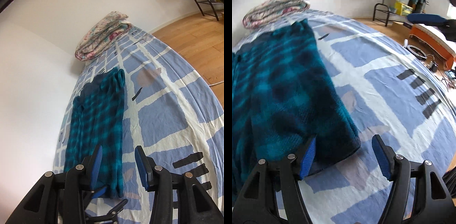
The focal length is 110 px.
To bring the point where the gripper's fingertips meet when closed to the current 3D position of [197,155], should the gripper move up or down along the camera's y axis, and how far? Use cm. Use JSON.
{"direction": "down", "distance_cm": 3.1}

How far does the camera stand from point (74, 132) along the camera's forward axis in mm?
525

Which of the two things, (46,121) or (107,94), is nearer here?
(107,94)

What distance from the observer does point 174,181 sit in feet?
0.184

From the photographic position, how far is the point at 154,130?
0.235m

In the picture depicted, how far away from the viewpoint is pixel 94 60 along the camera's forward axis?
1.145 meters

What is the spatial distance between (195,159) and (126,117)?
234 millimetres

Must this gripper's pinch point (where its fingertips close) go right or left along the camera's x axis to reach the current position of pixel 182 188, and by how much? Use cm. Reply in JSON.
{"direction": "right", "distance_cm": 4.4}

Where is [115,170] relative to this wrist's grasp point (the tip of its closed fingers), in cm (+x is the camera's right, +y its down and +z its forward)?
(0.1, 10.1, 11.0)

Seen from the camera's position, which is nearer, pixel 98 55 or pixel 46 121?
pixel 46 121

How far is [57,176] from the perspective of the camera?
6.5 cm

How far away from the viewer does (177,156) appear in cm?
16.4

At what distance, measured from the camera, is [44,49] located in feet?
3.572

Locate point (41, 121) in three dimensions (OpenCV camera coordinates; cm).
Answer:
(-63.0, 7.2, 78.9)

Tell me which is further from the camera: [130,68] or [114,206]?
[130,68]

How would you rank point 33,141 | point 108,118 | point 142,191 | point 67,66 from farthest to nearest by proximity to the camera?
point 67,66 → point 33,141 → point 108,118 → point 142,191

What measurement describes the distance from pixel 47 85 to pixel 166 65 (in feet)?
3.678

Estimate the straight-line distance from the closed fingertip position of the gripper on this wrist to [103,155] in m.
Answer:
0.183

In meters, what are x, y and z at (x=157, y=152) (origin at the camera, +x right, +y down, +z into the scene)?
(0.099, 0.086, 0.202)

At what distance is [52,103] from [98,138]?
2.736 feet

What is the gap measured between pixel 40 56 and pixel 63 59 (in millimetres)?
373

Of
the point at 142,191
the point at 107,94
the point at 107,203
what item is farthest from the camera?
the point at 107,94

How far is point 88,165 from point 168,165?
0.560 feet

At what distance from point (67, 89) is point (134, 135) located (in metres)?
1.125

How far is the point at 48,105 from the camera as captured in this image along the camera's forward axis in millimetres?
904

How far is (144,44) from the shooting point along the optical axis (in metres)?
0.474

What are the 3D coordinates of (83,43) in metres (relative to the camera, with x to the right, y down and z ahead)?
(-0.308, -0.740, 0.931)
